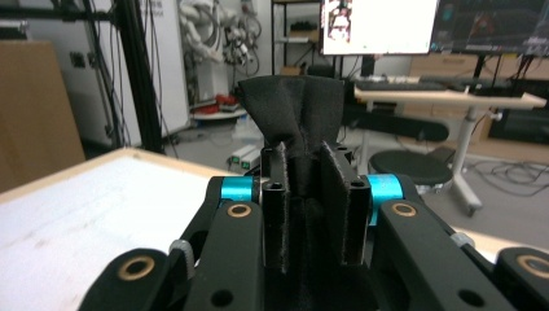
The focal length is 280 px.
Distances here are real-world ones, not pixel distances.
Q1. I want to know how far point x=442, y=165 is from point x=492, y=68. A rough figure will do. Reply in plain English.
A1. Point x=442, y=165 and point x=492, y=68 sit about 89 cm from each other.

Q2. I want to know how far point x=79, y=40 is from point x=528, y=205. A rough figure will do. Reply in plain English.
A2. Point x=79, y=40 and point x=528, y=205 sit about 303 cm from each other.

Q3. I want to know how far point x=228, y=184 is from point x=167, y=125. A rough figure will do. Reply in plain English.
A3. Point x=228, y=184 and point x=167, y=125 sit about 247 cm from each other.

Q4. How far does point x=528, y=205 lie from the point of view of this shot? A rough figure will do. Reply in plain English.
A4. In this image, the depth of point x=528, y=205 is roughly 168 cm.

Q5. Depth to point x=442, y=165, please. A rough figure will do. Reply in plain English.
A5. The distance from the camera to point x=442, y=165 is 114 cm.

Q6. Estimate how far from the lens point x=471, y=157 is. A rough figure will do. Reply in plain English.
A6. Point x=471, y=157 lies at roughly 229 cm from the camera.

